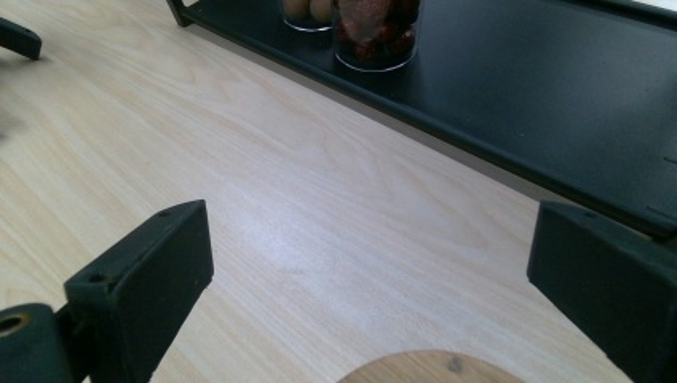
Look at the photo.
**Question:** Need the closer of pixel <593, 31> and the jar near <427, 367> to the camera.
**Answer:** the jar near <427, 367>

